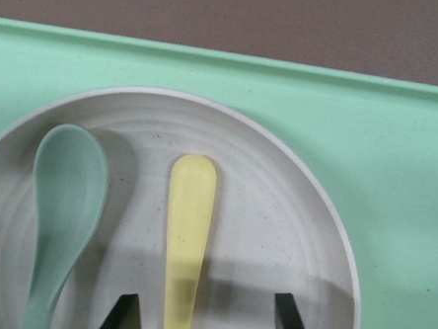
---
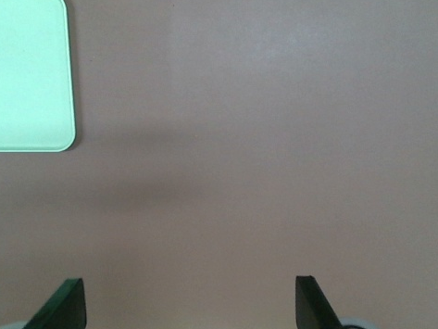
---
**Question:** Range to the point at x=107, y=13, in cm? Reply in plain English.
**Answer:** The point at x=107, y=13 sits 56.8cm from the camera.

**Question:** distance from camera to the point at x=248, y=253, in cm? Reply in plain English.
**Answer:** The camera is separated from the point at x=248, y=253 by 66.7cm.

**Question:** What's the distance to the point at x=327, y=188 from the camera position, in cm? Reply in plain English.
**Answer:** The distance between the camera and the point at x=327, y=188 comes out to 64.2cm.

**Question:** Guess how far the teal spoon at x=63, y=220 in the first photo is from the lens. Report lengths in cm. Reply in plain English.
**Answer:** The distance between the camera and the teal spoon at x=63, y=220 in the first photo comes out to 18.2cm.

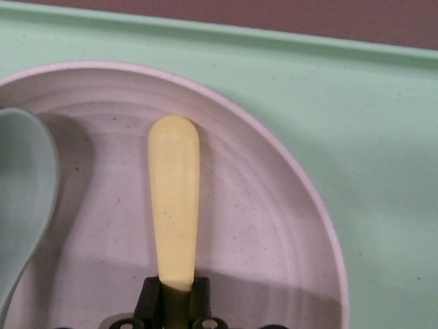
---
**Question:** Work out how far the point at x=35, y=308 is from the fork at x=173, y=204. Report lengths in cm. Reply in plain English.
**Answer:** In the real scene, the point at x=35, y=308 and the fork at x=173, y=204 are separated by 8.9cm, point to point.

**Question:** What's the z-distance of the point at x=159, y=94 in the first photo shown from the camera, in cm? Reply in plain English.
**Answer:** The camera is separated from the point at x=159, y=94 in the first photo shown by 16.6cm.

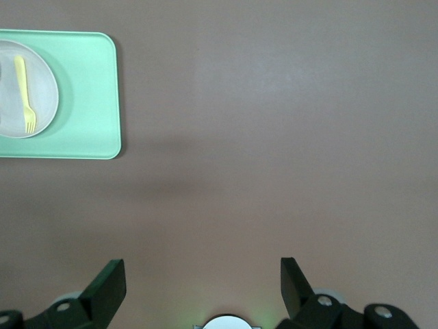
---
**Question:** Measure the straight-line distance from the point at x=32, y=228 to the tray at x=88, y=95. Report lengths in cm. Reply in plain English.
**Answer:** The point at x=32, y=228 and the tray at x=88, y=95 sit about 35.8cm from each other.

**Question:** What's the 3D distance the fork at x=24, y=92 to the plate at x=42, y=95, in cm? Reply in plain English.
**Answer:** The distance of the fork at x=24, y=92 from the plate at x=42, y=95 is about 3.7cm.

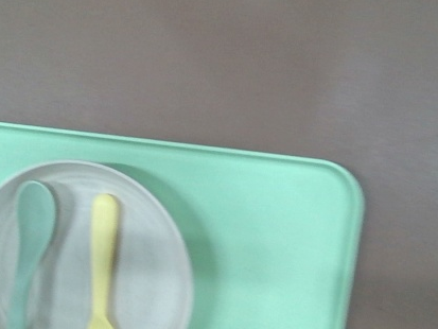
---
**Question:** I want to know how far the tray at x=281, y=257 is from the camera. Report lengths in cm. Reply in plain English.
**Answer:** The distance from the camera to the tray at x=281, y=257 is 32.8cm.

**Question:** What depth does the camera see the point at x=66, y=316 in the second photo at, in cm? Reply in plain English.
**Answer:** Relative to the camera, the point at x=66, y=316 in the second photo sits at a depth of 13.2cm.

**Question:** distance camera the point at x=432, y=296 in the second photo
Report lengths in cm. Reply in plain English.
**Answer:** The camera is separated from the point at x=432, y=296 in the second photo by 69.6cm.

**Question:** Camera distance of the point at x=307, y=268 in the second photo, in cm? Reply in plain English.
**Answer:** The point at x=307, y=268 in the second photo appears at a camera distance of 67.6cm.

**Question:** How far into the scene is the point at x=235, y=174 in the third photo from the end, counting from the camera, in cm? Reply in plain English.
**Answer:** From the look of it, the point at x=235, y=174 in the third photo from the end is 16.1cm from the camera.

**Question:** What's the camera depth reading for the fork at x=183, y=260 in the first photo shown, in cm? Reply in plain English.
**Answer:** The distance between the camera and the fork at x=183, y=260 in the first photo shown comes out to 18.4cm.

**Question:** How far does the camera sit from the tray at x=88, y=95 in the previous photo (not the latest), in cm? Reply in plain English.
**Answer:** Looking through the camera, the tray at x=88, y=95 in the previous photo (not the latest) is about 57.3cm away.

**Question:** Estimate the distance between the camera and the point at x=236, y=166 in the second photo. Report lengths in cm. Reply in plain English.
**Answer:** Relative to the camera, the point at x=236, y=166 in the second photo sits at a depth of 63.0cm.

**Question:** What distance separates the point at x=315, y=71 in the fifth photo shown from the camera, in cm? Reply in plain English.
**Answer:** The range from the camera to the point at x=315, y=71 in the fifth photo shown is 32.5cm.

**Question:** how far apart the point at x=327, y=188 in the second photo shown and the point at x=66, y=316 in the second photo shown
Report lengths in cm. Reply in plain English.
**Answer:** The actual distance between the point at x=327, y=188 in the second photo shown and the point at x=66, y=316 in the second photo shown is close to 56.8cm.

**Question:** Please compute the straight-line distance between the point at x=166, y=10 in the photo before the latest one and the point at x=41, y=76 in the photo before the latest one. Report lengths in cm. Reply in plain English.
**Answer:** Straight-line distance, the point at x=166, y=10 in the photo before the latest one to the point at x=41, y=76 in the photo before the latest one: 30.1cm.

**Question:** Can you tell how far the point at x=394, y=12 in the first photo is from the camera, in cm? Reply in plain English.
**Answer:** The distance from the camera to the point at x=394, y=12 in the first photo is 18.1cm.

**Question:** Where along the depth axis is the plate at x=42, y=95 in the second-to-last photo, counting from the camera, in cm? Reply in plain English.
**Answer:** The plate at x=42, y=95 in the second-to-last photo has a depth from the camera of 57.1cm.

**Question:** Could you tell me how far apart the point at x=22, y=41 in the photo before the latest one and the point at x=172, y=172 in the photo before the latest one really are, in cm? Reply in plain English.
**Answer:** A straight line from the point at x=22, y=41 in the photo before the latest one to the point at x=172, y=172 in the photo before the latest one would be 41.2cm long.

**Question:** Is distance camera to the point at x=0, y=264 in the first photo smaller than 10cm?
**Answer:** No

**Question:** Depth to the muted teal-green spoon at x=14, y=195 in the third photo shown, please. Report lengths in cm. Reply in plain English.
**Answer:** The muted teal-green spoon at x=14, y=195 in the third photo shown is at a depth of 14.7cm.

